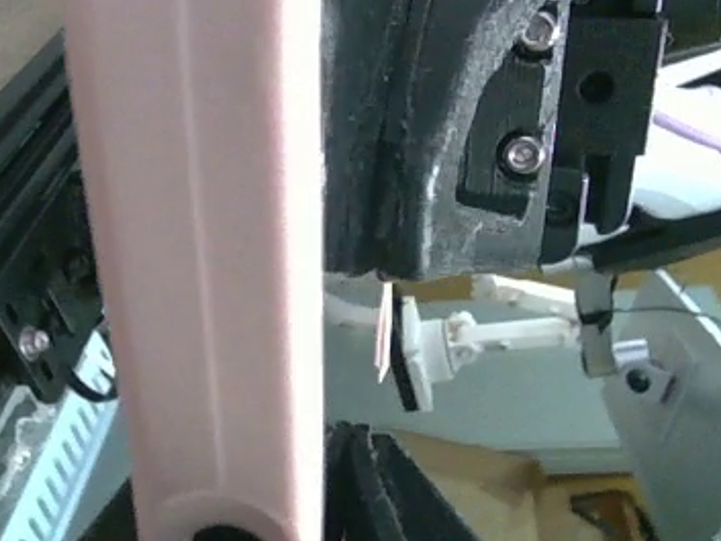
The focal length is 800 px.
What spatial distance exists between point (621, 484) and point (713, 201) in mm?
3517

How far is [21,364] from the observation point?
0.351 m

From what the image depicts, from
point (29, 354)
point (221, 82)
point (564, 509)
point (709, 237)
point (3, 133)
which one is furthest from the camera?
point (564, 509)

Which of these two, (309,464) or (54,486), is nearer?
(309,464)

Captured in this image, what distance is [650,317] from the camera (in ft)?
3.089

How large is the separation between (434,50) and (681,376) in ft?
2.789

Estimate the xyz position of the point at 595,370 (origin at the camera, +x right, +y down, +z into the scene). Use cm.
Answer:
(24.8, 10.5, 90.5)

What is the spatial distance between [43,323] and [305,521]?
33.8 cm

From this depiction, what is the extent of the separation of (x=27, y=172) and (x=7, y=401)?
0.384 feet

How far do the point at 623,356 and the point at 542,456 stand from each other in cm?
285.9

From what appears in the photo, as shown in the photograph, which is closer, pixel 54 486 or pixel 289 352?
pixel 289 352

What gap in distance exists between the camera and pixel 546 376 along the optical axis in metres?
3.366

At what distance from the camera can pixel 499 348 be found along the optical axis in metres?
1.430

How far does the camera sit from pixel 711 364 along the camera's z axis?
827 mm

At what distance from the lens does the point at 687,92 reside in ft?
1.357

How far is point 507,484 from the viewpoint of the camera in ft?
12.229

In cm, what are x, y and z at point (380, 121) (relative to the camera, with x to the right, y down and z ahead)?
(0.3, -2.0, 10.7)

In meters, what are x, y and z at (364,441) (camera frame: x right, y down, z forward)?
(0.000, 0.019, 0.090)

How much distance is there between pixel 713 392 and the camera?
80.6 cm

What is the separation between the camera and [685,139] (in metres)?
0.403

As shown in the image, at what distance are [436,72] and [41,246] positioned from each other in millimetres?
316

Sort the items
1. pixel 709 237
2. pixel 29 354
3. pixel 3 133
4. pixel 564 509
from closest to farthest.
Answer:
pixel 29 354 → pixel 3 133 → pixel 709 237 → pixel 564 509

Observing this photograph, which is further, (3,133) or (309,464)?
(3,133)
